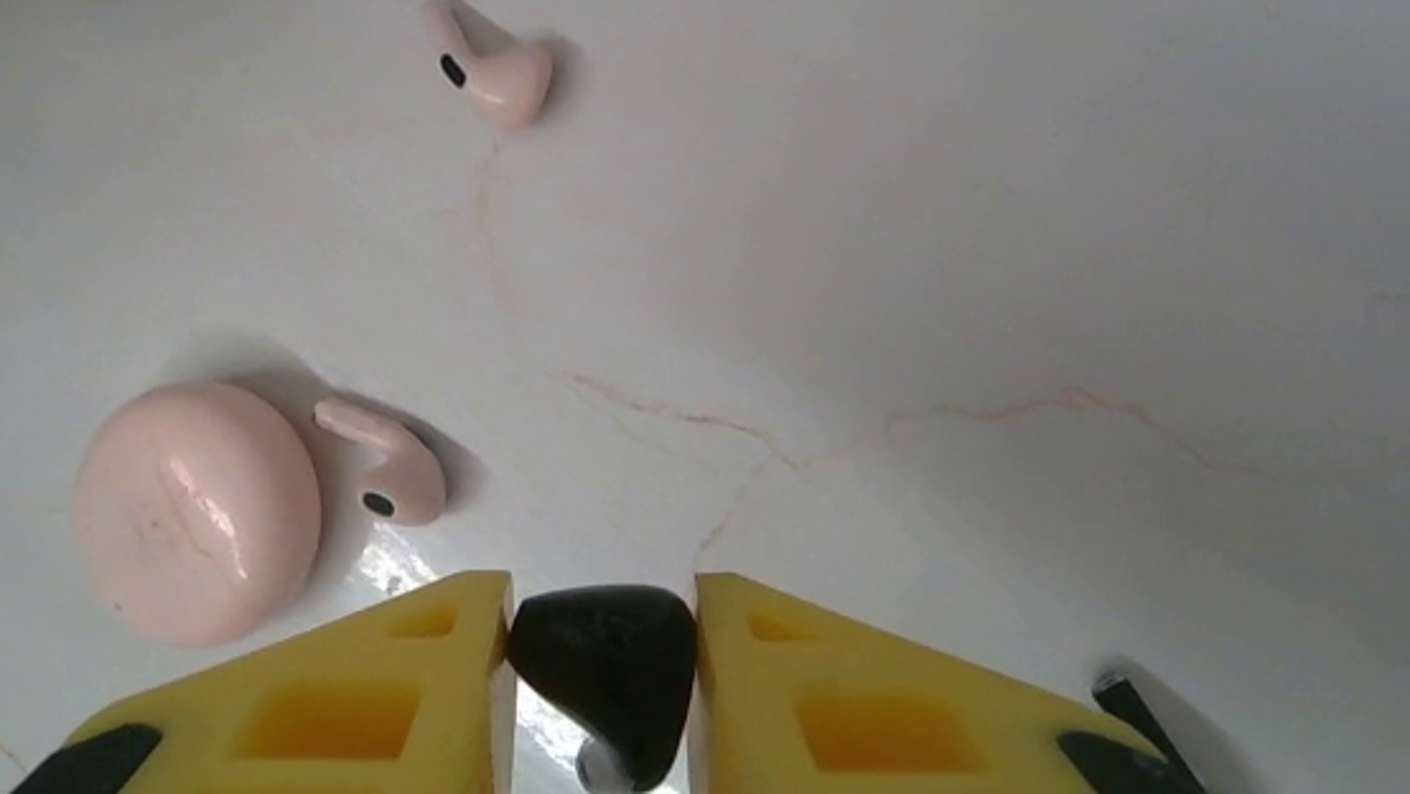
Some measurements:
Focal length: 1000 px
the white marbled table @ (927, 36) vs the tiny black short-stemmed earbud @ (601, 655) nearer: tiny black short-stemmed earbud
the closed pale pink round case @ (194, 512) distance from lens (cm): 17.8
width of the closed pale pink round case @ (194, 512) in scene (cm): 4.6
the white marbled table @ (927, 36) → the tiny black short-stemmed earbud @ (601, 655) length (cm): 12.4
